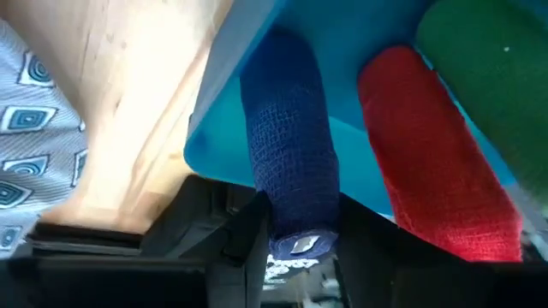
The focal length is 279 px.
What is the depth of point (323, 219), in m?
0.09
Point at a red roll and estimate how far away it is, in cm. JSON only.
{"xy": [428, 162], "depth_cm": 11.6}
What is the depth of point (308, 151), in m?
0.10
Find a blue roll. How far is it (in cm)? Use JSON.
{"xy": [291, 146], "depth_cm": 9.9}
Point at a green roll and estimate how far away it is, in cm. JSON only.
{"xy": [488, 69], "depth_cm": 11.2}
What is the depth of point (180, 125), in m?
0.19
